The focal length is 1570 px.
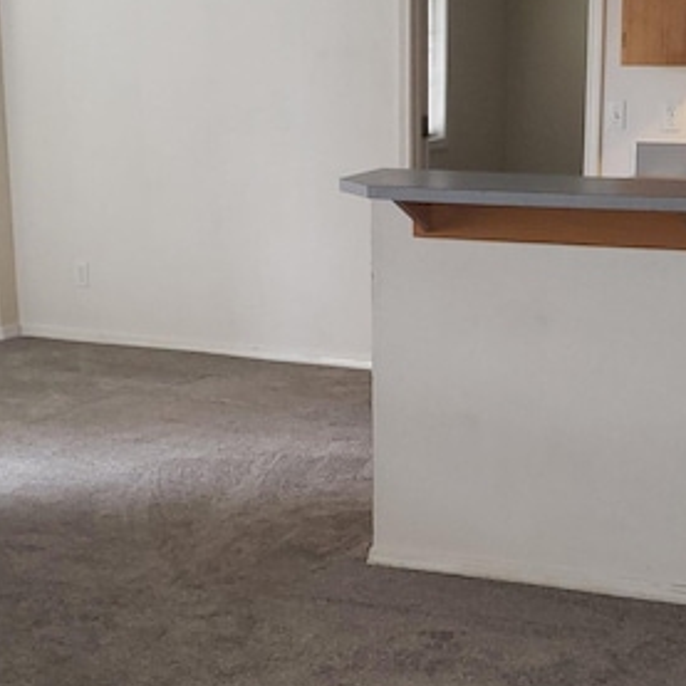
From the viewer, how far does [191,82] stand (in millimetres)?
7254

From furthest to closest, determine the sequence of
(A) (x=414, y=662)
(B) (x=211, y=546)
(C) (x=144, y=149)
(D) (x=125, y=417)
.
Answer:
(C) (x=144, y=149) > (D) (x=125, y=417) > (B) (x=211, y=546) > (A) (x=414, y=662)

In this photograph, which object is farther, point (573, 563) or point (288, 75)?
point (288, 75)

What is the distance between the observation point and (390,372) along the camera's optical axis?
4.28 metres

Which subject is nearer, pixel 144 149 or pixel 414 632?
pixel 414 632

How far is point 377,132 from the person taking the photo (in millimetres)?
6817

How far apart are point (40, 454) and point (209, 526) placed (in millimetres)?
1130

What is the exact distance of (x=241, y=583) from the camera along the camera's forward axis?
4190 millimetres

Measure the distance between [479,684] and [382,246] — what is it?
1.28 meters

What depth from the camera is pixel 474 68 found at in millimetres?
8809

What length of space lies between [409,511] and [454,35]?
4724mm

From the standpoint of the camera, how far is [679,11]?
235 inches

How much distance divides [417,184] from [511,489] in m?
0.84

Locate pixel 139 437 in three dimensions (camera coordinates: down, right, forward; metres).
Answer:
(0.35, -0.75, 5.86)

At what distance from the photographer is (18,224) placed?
7876mm

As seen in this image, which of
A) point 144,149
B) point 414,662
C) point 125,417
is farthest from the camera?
point 144,149

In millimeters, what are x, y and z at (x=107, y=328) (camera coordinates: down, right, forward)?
(-65, -1140, 7751)

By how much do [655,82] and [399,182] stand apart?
247 cm

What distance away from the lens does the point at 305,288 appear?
7.15 meters

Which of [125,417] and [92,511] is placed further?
[125,417]

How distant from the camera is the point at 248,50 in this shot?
7.07 meters

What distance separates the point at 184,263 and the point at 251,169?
583 millimetres

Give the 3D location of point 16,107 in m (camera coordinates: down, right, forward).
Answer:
(-1.12, -1.56, 7.77)
